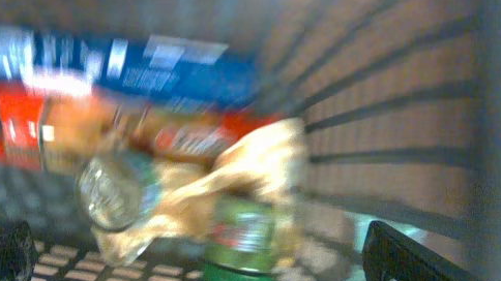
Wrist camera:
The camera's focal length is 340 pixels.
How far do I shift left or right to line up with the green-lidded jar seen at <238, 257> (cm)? 3 cm to the right
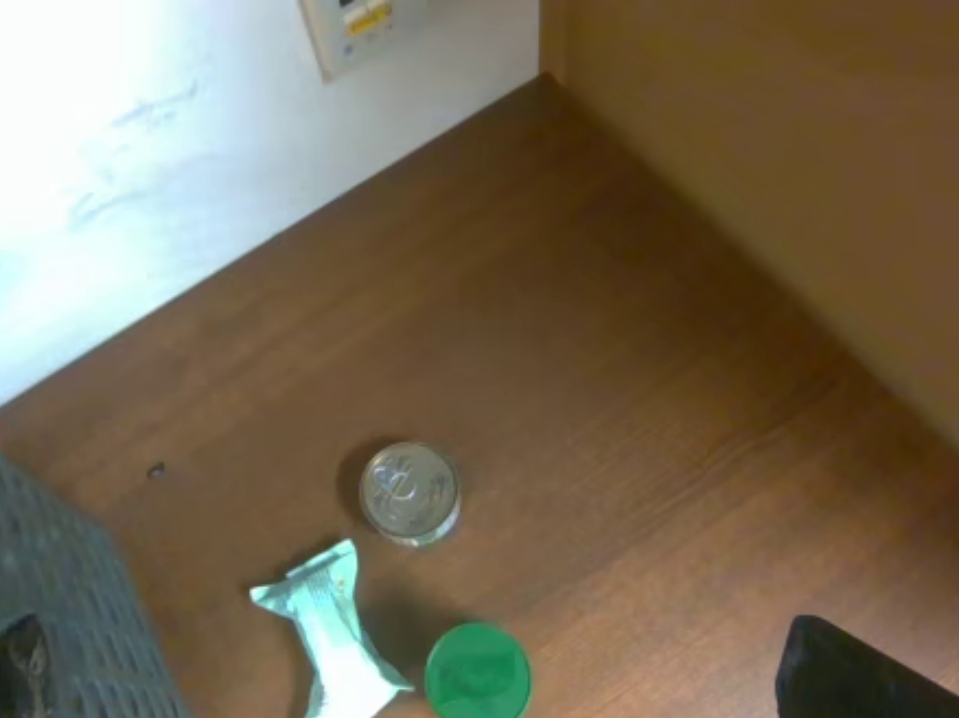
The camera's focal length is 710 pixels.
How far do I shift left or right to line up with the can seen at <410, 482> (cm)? 1 cm to the left
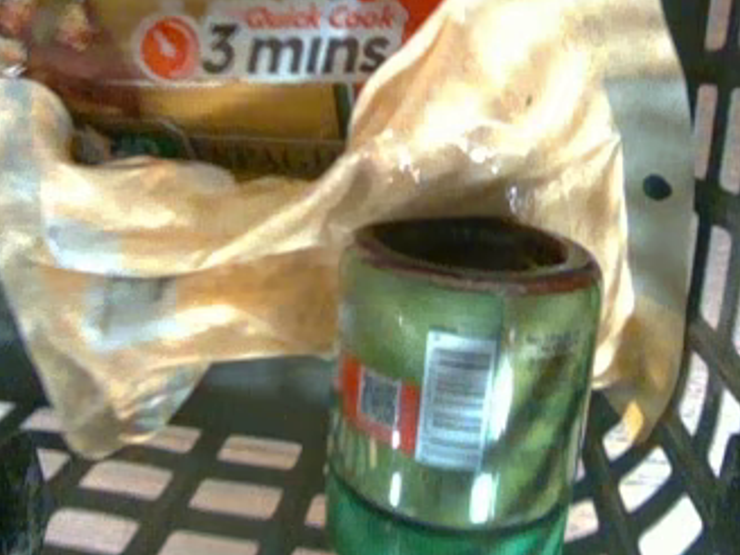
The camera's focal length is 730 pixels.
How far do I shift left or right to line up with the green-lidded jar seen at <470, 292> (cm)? 2 cm to the right
